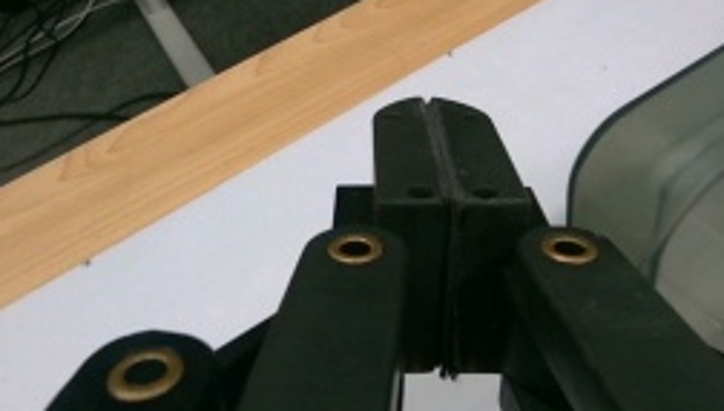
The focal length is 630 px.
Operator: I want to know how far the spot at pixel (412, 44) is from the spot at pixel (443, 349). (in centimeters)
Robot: 29.6 centimeters
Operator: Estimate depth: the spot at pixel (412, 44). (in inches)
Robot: 14.3 inches
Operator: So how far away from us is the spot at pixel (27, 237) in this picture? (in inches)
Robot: 12.6 inches
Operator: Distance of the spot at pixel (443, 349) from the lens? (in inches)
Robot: 3.7 inches
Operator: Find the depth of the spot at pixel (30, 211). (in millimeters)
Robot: 329 millimeters
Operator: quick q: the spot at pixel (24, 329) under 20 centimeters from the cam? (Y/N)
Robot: N
